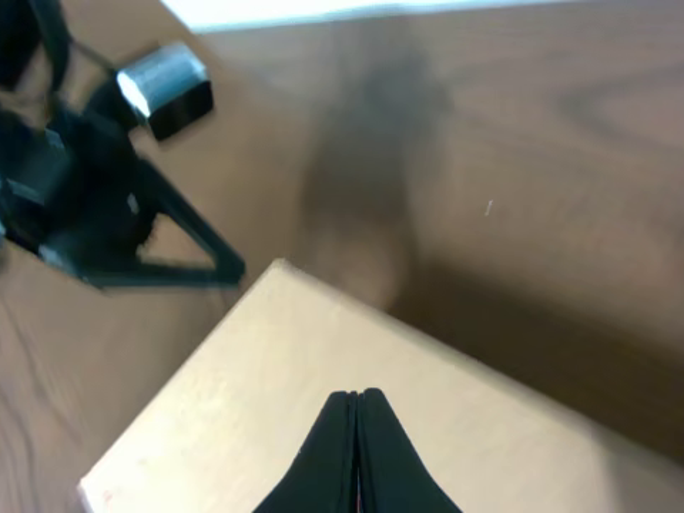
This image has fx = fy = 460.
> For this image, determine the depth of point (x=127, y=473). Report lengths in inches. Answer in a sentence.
The camera sees point (x=127, y=473) at a depth of 8.4 inches.
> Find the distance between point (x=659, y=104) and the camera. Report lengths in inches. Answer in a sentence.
In this image, the depth of point (x=659, y=104) is roughly 10.5 inches.
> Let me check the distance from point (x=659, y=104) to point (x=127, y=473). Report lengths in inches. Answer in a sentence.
The straight-line distance between point (x=659, y=104) and point (x=127, y=473) is 13.7 inches.
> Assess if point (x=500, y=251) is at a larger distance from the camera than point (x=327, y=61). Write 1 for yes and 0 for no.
0
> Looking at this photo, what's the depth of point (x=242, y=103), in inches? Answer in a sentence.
The distance between the lens and point (x=242, y=103) is 22.4 inches.
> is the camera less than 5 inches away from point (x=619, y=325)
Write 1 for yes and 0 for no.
0
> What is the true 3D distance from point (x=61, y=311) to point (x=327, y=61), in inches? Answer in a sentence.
As the crow flies, point (x=61, y=311) to point (x=327, y=61) is 17.9 inches.
